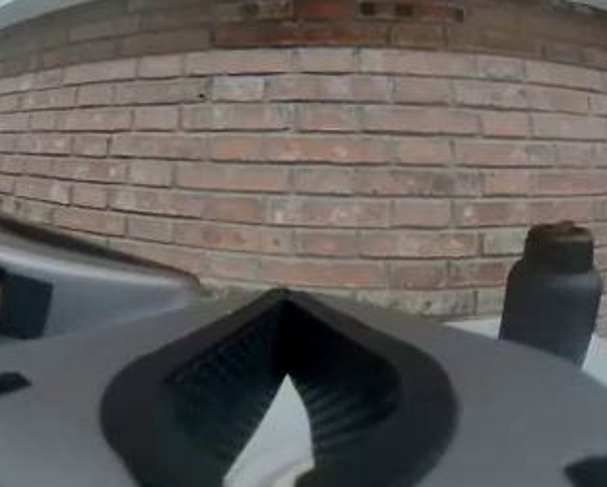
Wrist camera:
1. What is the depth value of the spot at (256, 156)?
20.7 inches
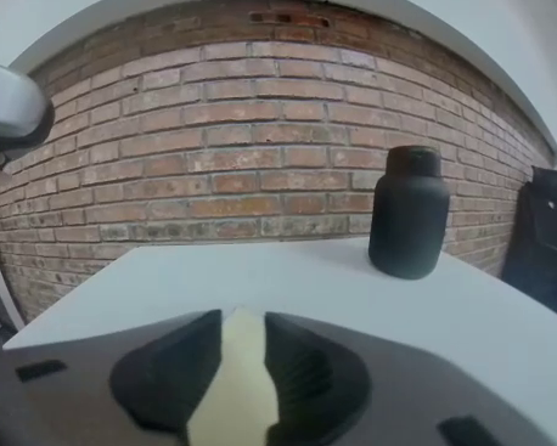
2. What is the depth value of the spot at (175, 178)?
15.9 inches
